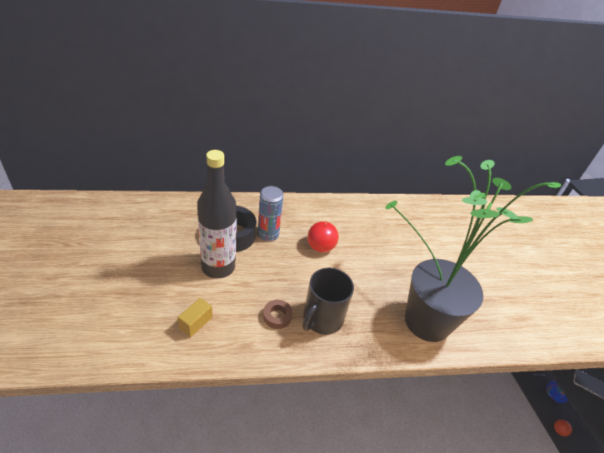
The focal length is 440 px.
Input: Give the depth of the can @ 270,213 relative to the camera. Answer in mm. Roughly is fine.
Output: 993 millimeters
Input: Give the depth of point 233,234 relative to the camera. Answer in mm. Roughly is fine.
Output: 902 millimeters
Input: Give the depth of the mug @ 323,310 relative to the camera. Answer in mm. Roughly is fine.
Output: 840 millimeters
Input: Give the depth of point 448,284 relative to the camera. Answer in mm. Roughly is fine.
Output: 853 millimeters
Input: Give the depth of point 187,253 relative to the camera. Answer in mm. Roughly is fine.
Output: 1006 millimeters
